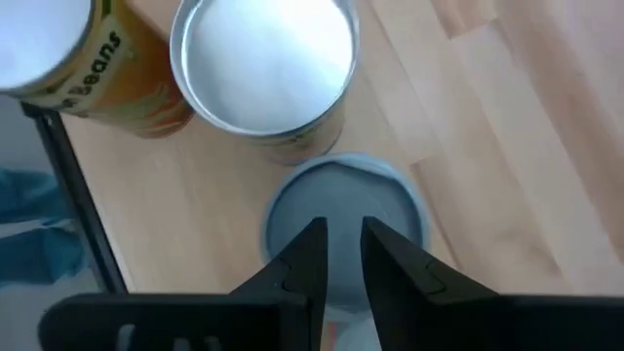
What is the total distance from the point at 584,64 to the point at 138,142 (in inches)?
13.26

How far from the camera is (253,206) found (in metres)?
0.209

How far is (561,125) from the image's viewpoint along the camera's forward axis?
0.790ft

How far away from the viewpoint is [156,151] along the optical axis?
0.217m

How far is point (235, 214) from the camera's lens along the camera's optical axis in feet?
0.688

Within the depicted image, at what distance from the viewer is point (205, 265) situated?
21.0 centimetres

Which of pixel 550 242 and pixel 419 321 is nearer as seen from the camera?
pixel 419 321

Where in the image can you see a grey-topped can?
[347, 211]

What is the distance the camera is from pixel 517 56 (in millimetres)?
245

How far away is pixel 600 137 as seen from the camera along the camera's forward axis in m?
0.238

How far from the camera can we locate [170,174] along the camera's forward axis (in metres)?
0.214

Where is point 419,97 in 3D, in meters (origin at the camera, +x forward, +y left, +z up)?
(0.249, -0.081, 0.062)

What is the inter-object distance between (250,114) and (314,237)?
0.169 feet

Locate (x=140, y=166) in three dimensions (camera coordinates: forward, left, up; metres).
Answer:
(0.219, 0.122, 0.007)

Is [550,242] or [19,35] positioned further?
[550,242]

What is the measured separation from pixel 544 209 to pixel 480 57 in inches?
5.02

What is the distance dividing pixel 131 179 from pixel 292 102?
0.167 m
